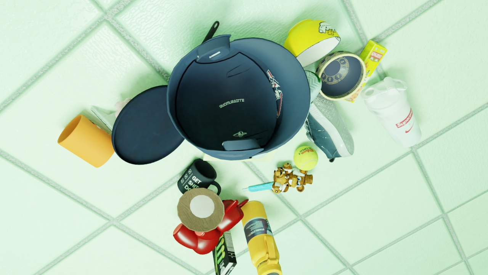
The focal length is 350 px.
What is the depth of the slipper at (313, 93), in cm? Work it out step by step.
Opposite edges: (316, 74), (263, 160)
Real span parallel to the image plane: about 23.0 cm
Span in the image = sqrt((316 - 263)^2 + (160 - 74)^2) = 101 px
Distance = focal length * real span / span in the image = 350 * 23.0 / 101 = 79.7 cm
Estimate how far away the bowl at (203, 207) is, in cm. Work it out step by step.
Opposite edges: (177, 209), (224, 209)
Real span parallel to the image plane: about 11.8 cm
Span in the image = 224 - 177 = 47 px
Distance = focal length * real span / span in the image = 350 * 11.8 / 47 = 87.9 cm
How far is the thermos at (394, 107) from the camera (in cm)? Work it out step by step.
Opposite edges: (378, 82), (413, 146)
Real span parallel to the image plane: about 18.5 cm
Span in the image = sqrt((413 - 378)^2 + (146 - 82)^2) = 73 px
Distance = focal length * real span / span in the image = 350 * 18.5 / 73 = 88.7 cm
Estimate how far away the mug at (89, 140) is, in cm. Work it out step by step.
Opposite edges: (66, 125), (110, 157)
Real span parallel to the image plane: about 12.1 cm
Span in the image = sqrt((110 - 66)^2 + (157 - 125)^2) = 54 px
Distance = focal length * real span / span in the image = 350 * 12.1 / 54 = 78.4 cm
